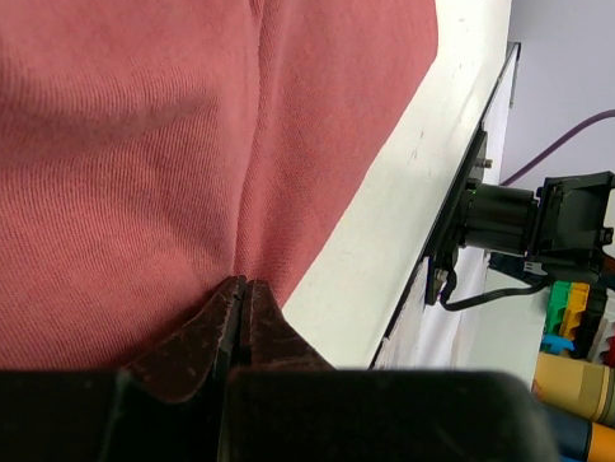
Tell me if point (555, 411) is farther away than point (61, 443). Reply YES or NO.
YES.
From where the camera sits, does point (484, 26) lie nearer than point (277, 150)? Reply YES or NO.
NO.
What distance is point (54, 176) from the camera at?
81 mm.
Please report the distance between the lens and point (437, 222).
444 mm.
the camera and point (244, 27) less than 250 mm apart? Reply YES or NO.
YES.
